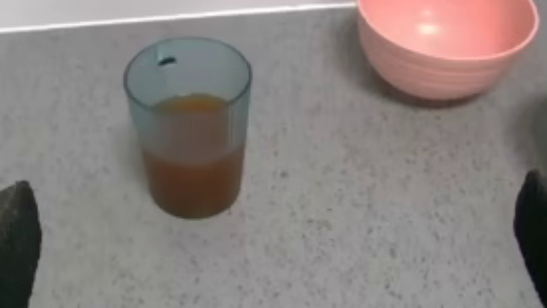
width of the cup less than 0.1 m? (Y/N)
Y
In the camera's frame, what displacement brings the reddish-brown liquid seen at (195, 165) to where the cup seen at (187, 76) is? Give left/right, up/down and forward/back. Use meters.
0.007 m to the left, 0.066 m up and 0.026 m forward
